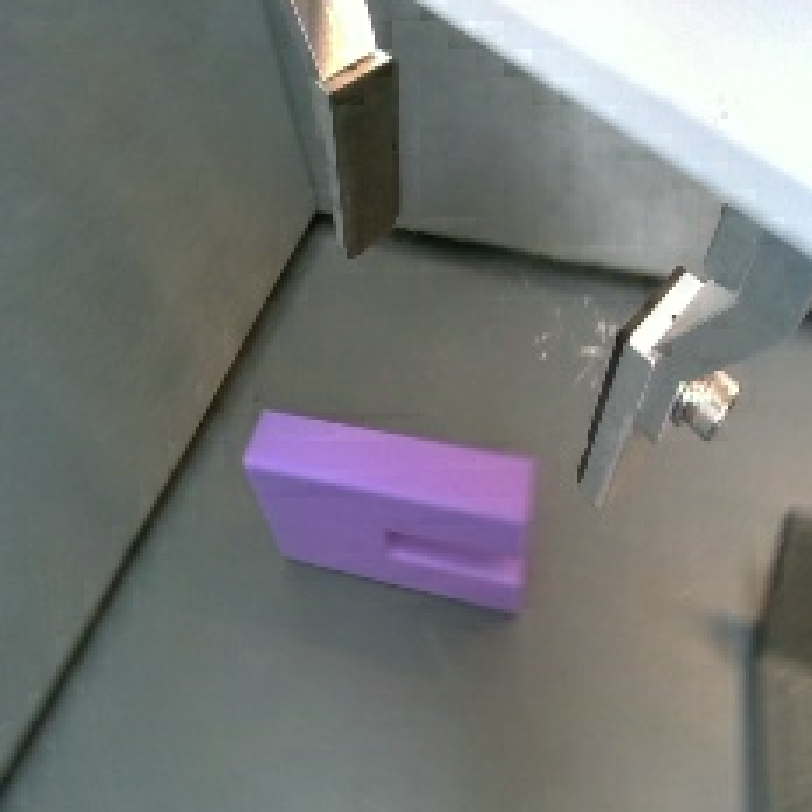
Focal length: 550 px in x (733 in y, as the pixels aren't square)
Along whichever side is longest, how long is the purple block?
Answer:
0.099 m
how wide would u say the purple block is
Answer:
0.050 m
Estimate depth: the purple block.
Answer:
0.185 m
